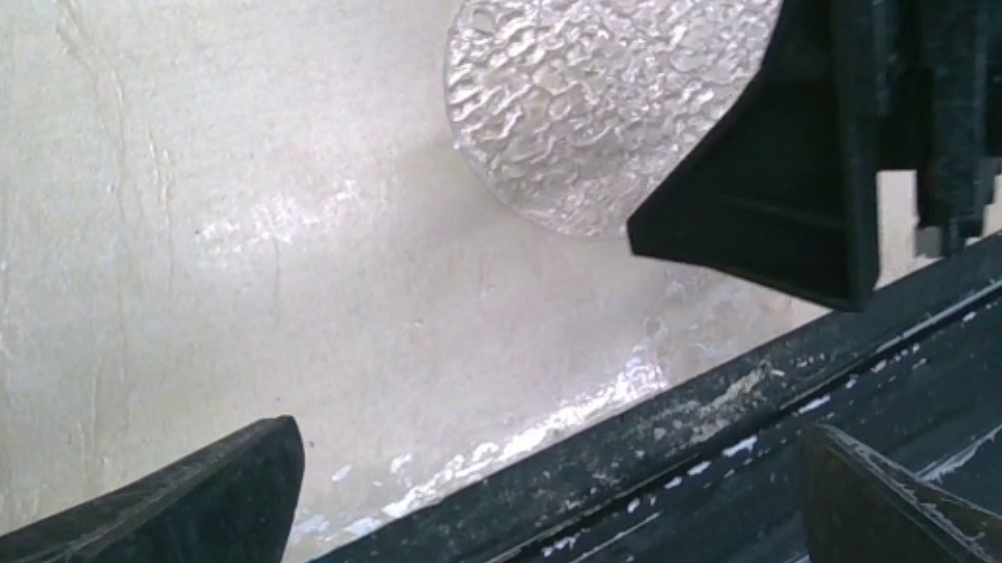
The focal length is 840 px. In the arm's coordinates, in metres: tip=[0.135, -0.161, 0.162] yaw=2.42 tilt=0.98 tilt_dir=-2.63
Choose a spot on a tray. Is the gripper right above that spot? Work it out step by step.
Tray: pixel (611, 66)
Spot straight below the gripper: (358, 392)
Gap right in the image ≈ 0.097 m
Gap up in the image ≈ 0.132 m
Image right, in the arm's axes = (cos(yaw), sin(yaw)) = (cos(2.42), sin(2.42)) = (-0.751, 0.661)
Image up, in the arm's axes = (-sin(yaw), cos(yaw)) = (-0.661, -0.751)
Move = gap right × image right + gap up × image up = 0.097 × (-0.751, 0.661) + 0.132 × (-0.661, -0.751) = (-0.160, -0.035) m
New position = tip + move = (0.135, -0.161) + (-0.160, -0.035) = (-0.025, -0.196) m
Length of the move = √((-0.160)² + (-0.035)²) = 0.164 m
Lined up (within 0.02 m)? 0.164 ≥ 0.02, so no
